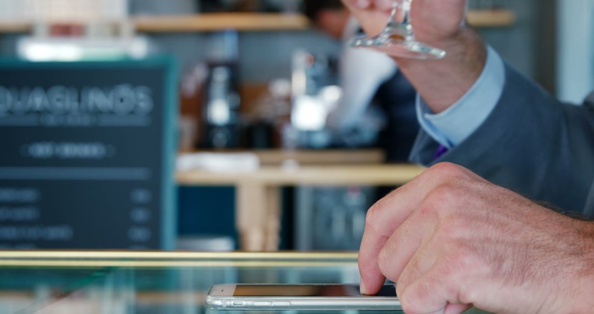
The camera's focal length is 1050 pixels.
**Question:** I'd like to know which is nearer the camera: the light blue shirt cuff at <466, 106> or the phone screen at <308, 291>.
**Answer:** phone screen

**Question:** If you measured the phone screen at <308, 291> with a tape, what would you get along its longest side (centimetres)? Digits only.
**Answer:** 9.3

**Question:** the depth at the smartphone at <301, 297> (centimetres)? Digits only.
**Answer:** 59.7

